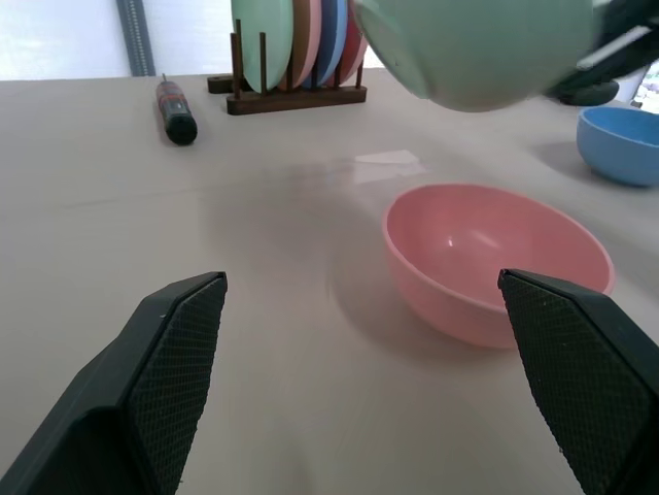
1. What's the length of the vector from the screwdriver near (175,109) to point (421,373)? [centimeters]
About 41.1 cm, straight-line.
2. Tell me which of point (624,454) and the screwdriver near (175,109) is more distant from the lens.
The screwdriver near (175,109), it's more distant.
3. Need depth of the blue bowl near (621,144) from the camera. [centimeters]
Somewhere near 42.0 cm.
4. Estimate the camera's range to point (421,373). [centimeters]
Roughly 23.2 cm from the viewpoint.
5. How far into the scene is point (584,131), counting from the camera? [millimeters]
It's roughly 453 mm from the lens.
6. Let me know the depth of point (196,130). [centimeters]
Point (196,130) sits about 47.8 cm away.
